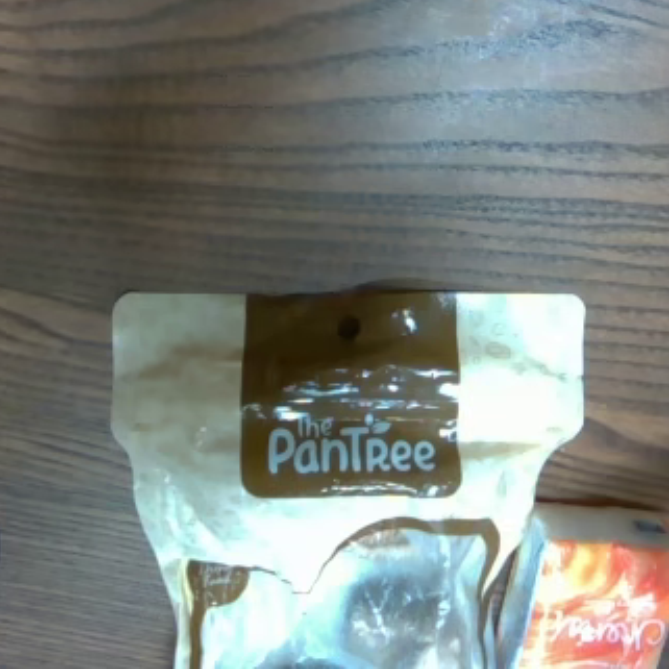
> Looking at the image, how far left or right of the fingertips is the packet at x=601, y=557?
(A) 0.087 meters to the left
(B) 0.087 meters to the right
B
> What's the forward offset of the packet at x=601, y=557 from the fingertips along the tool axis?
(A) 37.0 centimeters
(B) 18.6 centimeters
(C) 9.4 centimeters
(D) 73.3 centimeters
C
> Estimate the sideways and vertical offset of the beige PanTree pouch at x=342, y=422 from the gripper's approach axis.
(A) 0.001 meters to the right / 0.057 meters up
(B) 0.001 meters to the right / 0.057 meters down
B
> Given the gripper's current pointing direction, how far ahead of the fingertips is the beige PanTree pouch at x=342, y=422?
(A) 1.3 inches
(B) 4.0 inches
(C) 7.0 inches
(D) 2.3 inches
B
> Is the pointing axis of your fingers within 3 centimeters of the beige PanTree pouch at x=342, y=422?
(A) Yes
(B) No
B
